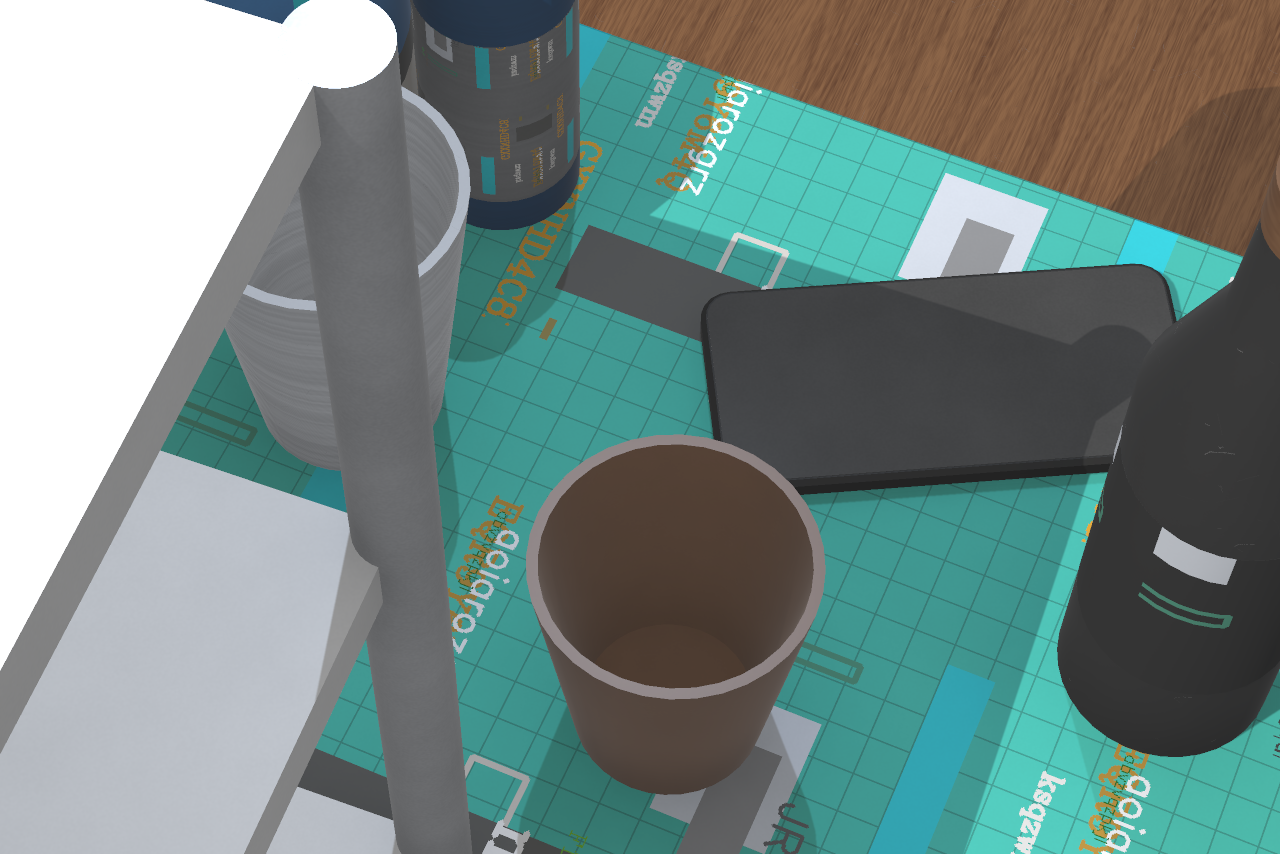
Prompt: I wonder if the spot at pixel 459,788 is further away from the camera than the phone at 932,374. Answer in JSON.
Response: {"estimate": false}

Prompt: Depth estimate for the cup at 673,604, please. Measure in mm. Answer in JSON.
Response: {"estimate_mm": 809}

Prompt: What is the depth value of the spot at pixel 758,789, in mm? Answer in JSON.
Response: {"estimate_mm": 795}

Prompt: Let me know the depth of the spot at pixel 460,797. Measure in mm. Answer in JSON.
Response: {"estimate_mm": 738}

Prompt: What's the z-distance of the spot at pixel 467,710 from the camera, in mm? Answer in JSON.
Response: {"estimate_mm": 806}

Prompt: Depth to the spot at pixel 185,208, please. Measure in mm. Answer in JSON.
Response: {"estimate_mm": 463}

Prompt: In terms of depth, which comes first from the camera: the spot at pixel 277,485 or the spot at pixel 137,110? Answer in JSON.
Response: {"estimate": "spot at pixel 137,110"}

